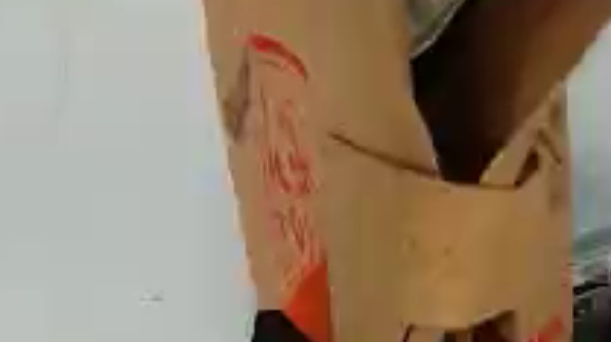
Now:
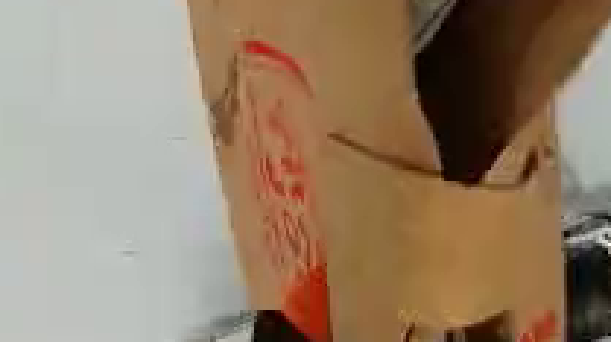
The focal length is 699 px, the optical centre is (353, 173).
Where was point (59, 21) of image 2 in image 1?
[68, 55]
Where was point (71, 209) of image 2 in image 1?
[90, 254]
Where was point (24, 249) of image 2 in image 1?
[43, 299]
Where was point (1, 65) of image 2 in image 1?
[9, 105]
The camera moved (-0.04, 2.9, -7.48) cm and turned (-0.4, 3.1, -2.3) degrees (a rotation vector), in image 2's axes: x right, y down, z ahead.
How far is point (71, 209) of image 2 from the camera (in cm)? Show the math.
Match in image 1: (90, 254)
Lens distortion: small
Without the rotation = (90, 254) rotated by (0.4, -3.1, 2.3) degrees = (43, 239)
Shift in y = 239 - 209 = 30 px
Pixels from centre = 239 - 173 = 66 px
Depth = (focal length × move down - pixels from centre × move ahead) / shift = (699 × 2.9 - 66 × (-7.48)) / 30 = (2027.1 - (-493.68)) / 30 = 2520.78 / 30 = 84.0 cm
